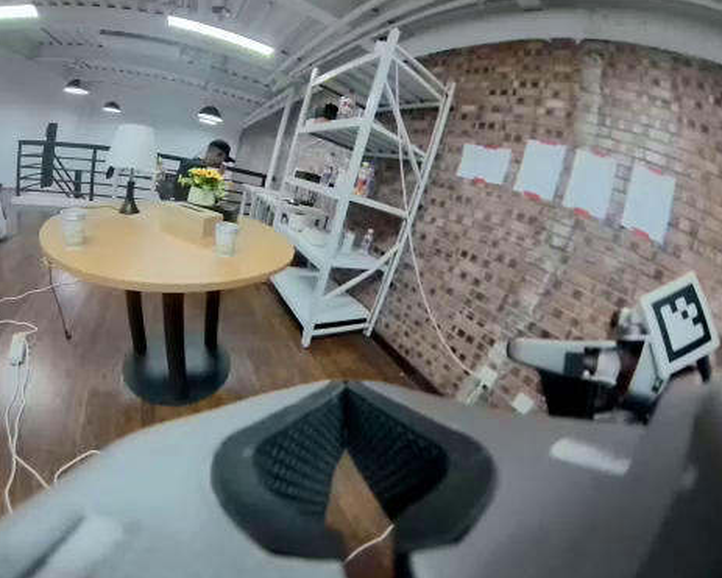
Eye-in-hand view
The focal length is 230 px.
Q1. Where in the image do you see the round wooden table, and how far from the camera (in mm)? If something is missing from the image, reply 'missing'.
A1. (x=162, y=257), 483 millimeters

